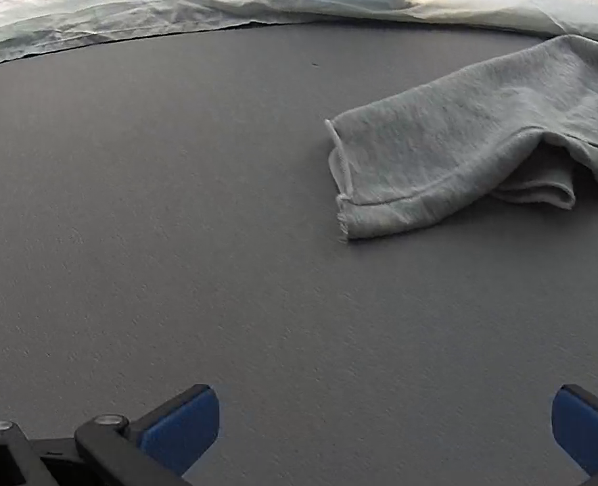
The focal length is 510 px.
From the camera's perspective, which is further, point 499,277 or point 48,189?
point 48,189

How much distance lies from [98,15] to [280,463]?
0.457 meters

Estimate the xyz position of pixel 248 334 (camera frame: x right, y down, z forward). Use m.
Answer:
(-0.022, 0.039, 0.215)

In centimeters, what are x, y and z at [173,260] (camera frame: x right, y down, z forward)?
(-6.2, 0.8, 24.6)

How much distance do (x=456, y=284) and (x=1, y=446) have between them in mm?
196

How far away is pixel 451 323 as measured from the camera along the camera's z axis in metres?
0.211

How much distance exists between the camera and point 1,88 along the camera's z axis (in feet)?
1.336

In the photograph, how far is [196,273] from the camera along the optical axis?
240 mm

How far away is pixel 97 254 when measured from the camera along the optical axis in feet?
0.830

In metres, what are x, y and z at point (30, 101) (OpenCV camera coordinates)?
(-0.233, -0.121, 0.378)

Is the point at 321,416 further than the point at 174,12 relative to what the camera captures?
No

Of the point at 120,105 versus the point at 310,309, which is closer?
the point at 310,309

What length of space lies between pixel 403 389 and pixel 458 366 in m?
0.026

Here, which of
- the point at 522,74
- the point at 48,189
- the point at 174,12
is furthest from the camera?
the point at 174,12

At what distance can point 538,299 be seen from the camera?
215 mm

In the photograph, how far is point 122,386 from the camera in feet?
0.661

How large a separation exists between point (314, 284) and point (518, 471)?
12.0 centimetres

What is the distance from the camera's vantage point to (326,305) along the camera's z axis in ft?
0.729

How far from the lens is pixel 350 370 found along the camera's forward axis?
200 millimetres

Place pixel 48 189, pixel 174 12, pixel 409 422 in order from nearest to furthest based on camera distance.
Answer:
1. pixel 409 422
2. pixel 48 189
3. pixel 174 12

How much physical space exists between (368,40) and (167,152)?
0.201 metres

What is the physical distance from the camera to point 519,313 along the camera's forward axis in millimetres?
211

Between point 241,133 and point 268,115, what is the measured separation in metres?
0.025
